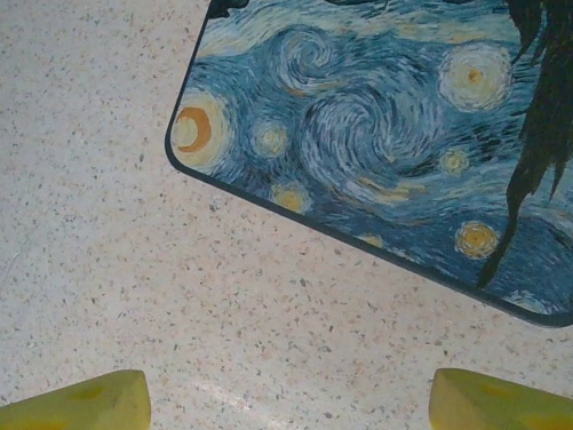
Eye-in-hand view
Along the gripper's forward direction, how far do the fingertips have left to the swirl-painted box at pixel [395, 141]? Around 3.5 in to go.
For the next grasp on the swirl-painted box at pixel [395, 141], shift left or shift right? Looks like right.
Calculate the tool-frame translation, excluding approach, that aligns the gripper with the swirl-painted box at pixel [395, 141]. Go 1.5 in to the right and 1.1 in up.
